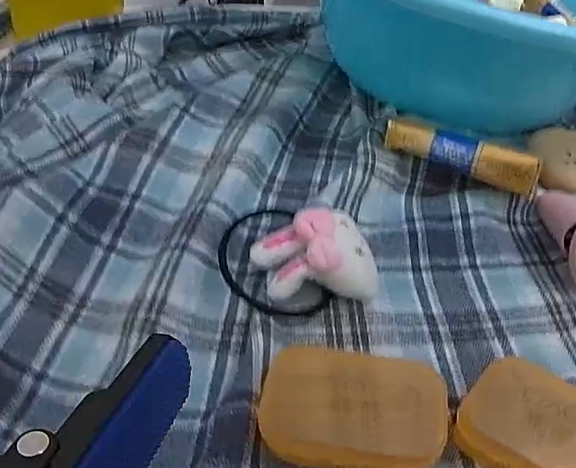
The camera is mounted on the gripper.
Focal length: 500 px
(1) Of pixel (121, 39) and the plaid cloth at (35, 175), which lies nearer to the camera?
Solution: the plaid cloth at (35, 175)
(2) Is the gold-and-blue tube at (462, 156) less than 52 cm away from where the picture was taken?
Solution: yes
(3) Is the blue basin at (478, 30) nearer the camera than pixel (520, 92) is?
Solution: yes
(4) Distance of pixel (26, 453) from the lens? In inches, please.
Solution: approx. 2.8 in
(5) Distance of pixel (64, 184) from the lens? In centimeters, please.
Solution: approx. 23.3 cm
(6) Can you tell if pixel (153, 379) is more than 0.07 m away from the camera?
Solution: yes
